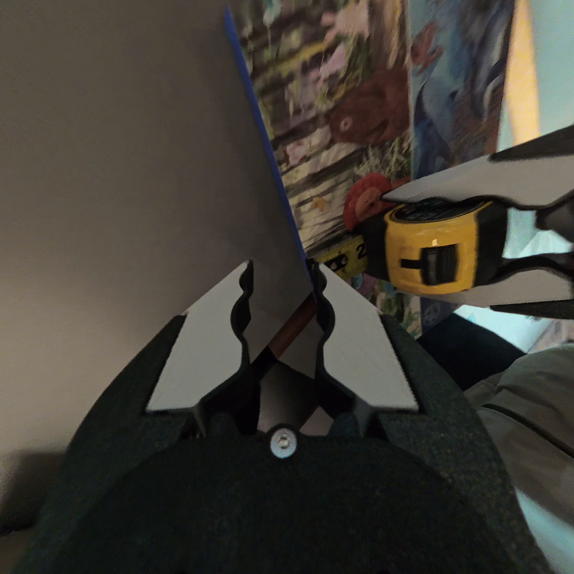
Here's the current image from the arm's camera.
### Distance of pixel (267, 109) from the lens?
~0.139 meters.

### From this vantage point, how far off is pixel (413, 381)?
~0.069 meters.

### Tell me the distance from the viewpoint to pixel (158, 225).
~0.145 meters.

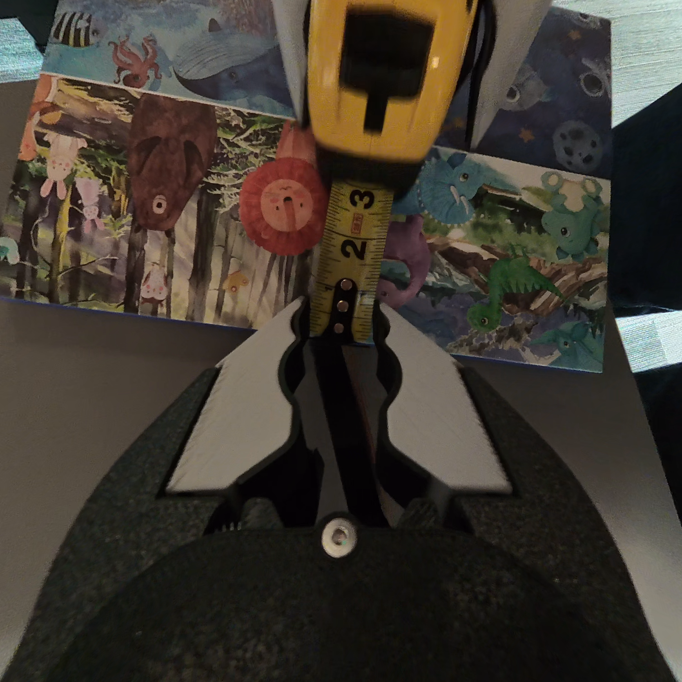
### Distance of pixel (21, 320) from the lens?
~0.153 meters.

### From this vantage point, how far off is pixel (470, 323)?
~0.162 meters.

### Tell me the distance from the viewpoint to pixel (566, 123).
~0.174 meters.

